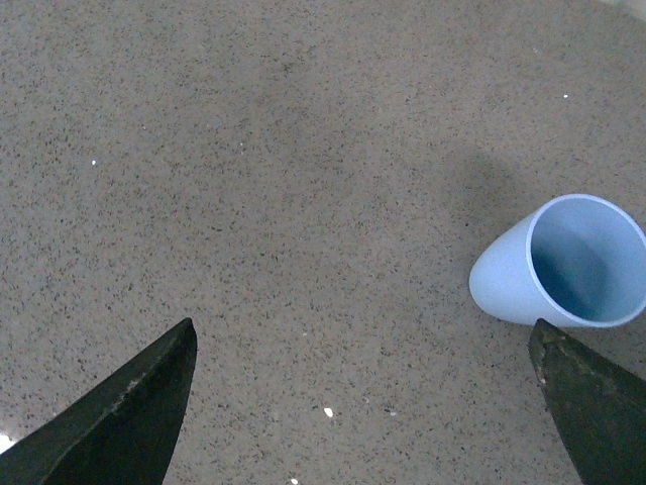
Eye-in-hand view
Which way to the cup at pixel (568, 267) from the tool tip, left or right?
right
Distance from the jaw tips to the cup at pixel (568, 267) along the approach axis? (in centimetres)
about 16.4 centimetres
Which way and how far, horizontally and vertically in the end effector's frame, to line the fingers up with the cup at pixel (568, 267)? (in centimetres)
16.8 centimetres to the right, then 8.6 centimetres down
